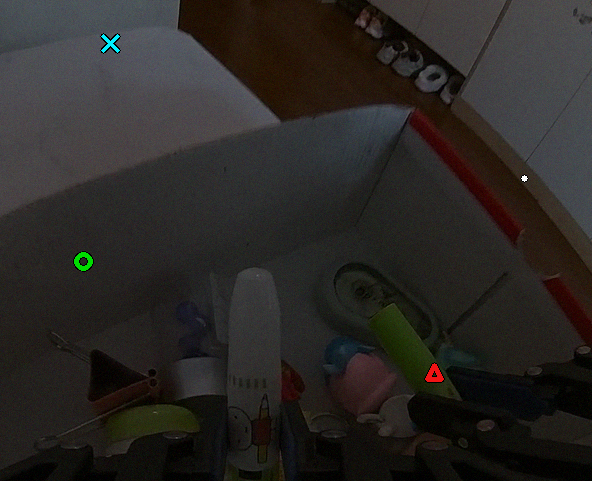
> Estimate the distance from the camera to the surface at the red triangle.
7.6 inches
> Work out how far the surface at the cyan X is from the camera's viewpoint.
16.4 inches
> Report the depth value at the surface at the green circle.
7.6 inches
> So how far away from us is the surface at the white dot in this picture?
68.4 inches
